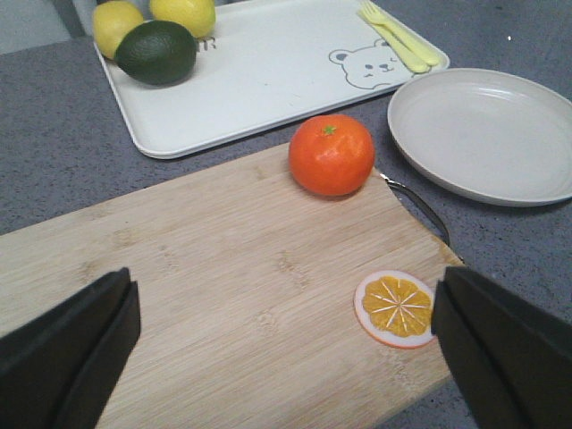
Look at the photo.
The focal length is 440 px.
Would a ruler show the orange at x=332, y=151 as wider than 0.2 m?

No

